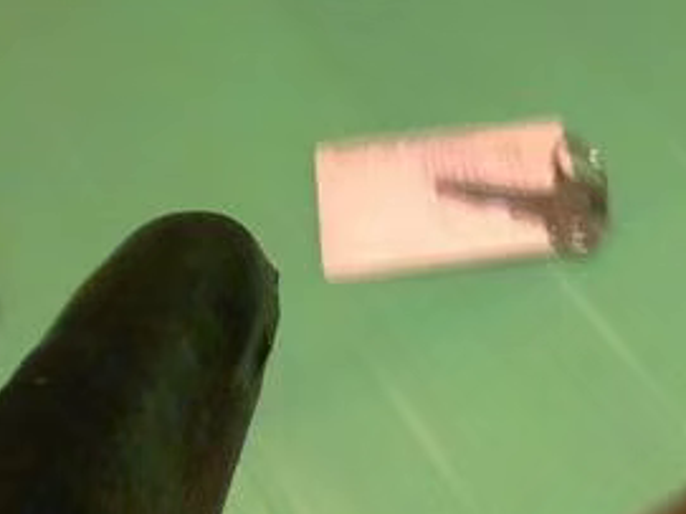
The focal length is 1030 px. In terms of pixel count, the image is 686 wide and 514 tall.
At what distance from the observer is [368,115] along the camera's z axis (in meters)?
0.36

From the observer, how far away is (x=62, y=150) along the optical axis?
0.36m

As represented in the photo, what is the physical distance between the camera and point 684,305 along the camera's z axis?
29.3 centimetres

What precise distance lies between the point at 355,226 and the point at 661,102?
0.389 feet

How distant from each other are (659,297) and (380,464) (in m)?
0.10

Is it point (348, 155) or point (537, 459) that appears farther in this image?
point (348, 155)

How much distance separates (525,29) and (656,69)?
5.3cm

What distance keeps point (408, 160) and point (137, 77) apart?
4.27 inches

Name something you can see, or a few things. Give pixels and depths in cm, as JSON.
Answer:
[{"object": "hook plate", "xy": [573, 203], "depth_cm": 32.1}]

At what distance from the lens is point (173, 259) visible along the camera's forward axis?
93 millimetres

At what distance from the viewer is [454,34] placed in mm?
382

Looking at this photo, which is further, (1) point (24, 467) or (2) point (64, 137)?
(2) point (64, 137)

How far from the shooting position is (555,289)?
30.1cm

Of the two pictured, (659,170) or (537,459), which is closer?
(537,459)

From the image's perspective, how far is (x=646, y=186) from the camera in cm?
32.4

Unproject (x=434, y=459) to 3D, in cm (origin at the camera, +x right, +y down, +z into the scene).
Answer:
(2.4, 5.3, 27.2)

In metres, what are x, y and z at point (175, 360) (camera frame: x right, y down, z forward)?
(-0.012, 0.008, 0.081)

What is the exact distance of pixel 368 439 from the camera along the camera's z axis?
0.913 ft
